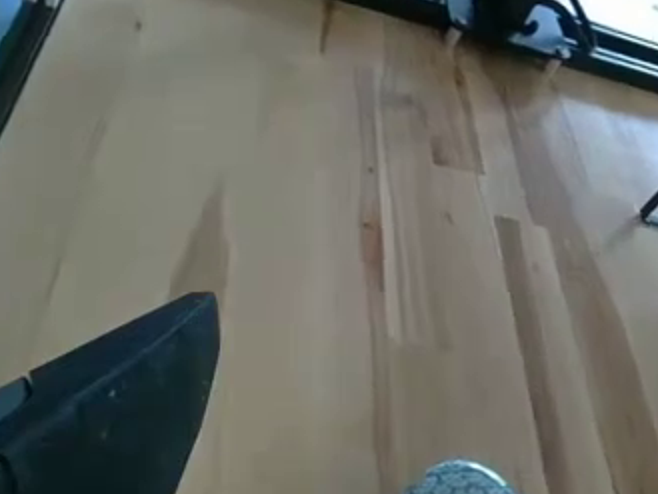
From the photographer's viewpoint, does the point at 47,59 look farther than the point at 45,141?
Yes

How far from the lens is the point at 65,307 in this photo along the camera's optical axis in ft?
1.109

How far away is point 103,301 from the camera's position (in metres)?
0.346

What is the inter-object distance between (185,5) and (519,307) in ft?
1.113

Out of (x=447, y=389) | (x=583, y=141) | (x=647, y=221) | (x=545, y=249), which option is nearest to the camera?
(x=447, y=389)

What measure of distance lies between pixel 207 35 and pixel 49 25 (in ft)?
0.347

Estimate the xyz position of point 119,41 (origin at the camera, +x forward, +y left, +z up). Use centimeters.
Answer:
(46.1, 14.5, 14.5)

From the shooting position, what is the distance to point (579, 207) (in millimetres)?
498

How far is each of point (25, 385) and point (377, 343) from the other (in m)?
0.306

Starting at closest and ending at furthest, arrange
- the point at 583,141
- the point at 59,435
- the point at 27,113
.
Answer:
the point at 59,435
the point at 27,113
the point at 583,141

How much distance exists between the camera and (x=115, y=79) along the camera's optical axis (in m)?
0.438

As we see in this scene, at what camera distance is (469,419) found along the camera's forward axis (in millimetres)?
361

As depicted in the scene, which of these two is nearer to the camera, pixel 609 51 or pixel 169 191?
pixel 169 191

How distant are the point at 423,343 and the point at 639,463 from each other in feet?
0.484

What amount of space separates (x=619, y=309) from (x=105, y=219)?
342 mm

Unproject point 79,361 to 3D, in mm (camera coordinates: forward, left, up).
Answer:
(83, 30, -14)

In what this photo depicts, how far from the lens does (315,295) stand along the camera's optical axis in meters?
0.382

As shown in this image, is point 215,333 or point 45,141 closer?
point 215,333

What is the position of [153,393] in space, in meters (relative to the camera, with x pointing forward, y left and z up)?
(0.087, 0.022, -0.018)

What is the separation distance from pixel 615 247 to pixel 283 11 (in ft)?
1.092

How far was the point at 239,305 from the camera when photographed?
0.366m

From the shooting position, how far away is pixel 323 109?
18.93 inches

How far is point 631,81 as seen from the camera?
0.637 metres
